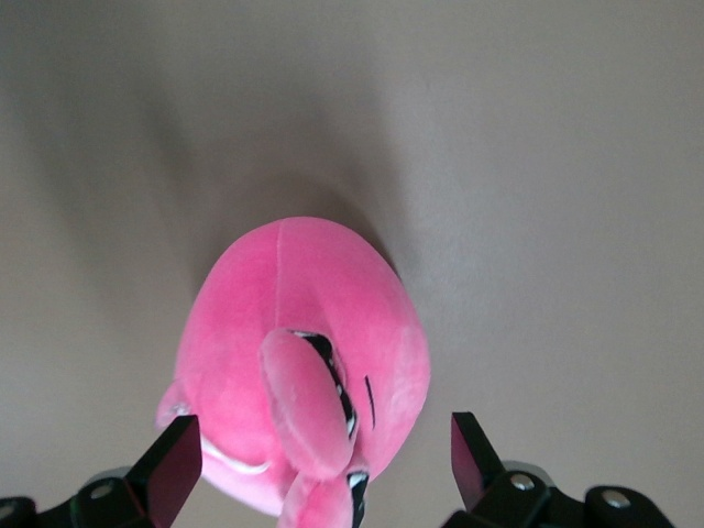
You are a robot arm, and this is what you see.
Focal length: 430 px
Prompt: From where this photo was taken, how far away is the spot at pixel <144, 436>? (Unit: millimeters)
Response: 355 millimeters.

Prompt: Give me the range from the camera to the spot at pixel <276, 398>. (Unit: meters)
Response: 0.160 meters.

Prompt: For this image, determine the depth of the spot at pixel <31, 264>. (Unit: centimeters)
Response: 33.0 centimeters.

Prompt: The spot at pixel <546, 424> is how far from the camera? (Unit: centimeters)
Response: 33.2 centimeters.

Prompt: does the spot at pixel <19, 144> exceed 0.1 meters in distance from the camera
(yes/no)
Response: Yes.

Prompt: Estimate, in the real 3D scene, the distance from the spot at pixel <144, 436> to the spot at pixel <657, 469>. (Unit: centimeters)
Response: 41.8 centimeters.

